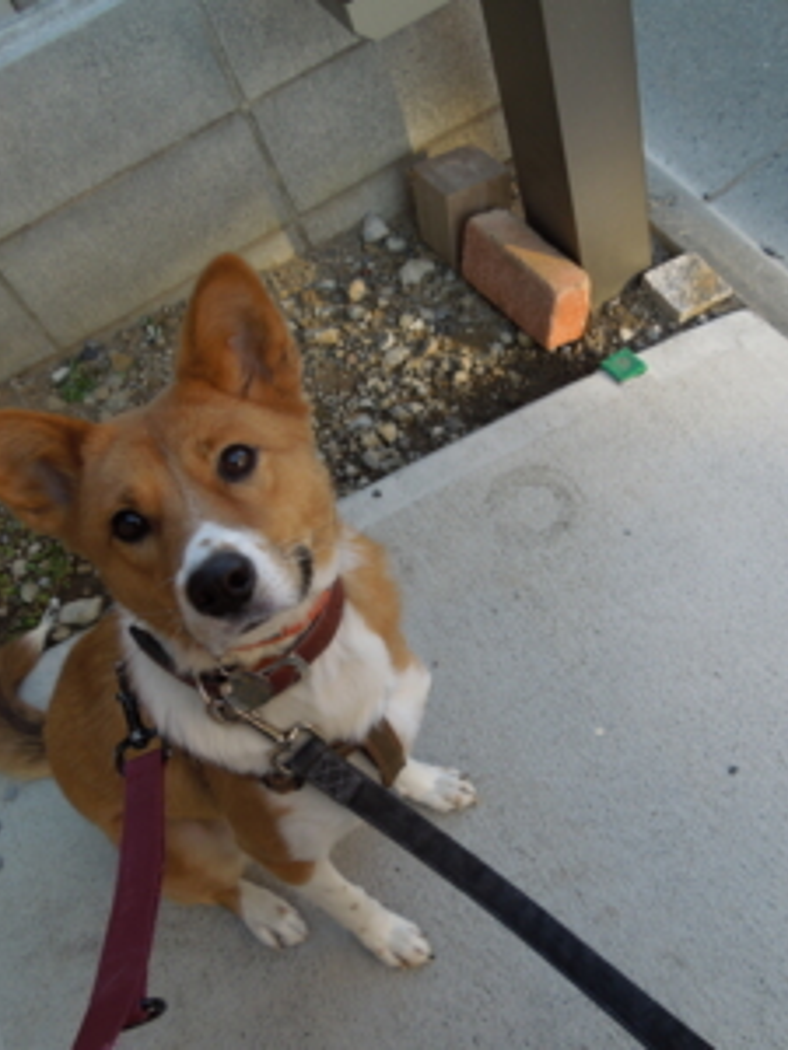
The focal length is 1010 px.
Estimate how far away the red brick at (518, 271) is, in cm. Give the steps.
Edge pixels: (464, 224), (586, 330)
Real size ≈ 22.3 cm
Size in pixels = √((586 − 464)² + (330 − 224)²) = 162 px
Distance from the camera = focal length × real size ÷ size in pixels = 1010 × 22.3 ÷ 162 = 139.0 cm
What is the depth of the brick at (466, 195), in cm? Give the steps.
Edge pixels: (492, 156), (422, 240)
Real size ≈ 15.9 cm
Size in pixels = √((492 − 422)² + (240 − 156)²) = 109 px
Distance from the camera = focal length × real size ÷ size in pixels = 1010 × 15.9 ÷ 109 = 147.3 cm
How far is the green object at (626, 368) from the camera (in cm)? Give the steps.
Edge pixels: (612, 352), (637, 377)
Real size ≈ 4.7 cm
Size in pixels = √((637 − 612)² + (377 − 352)²) = 35 px
Distance from the camera = focal length × real size ÷ size in pixels = 1010 × 4.7 ÷ 35 = 135.6 cm
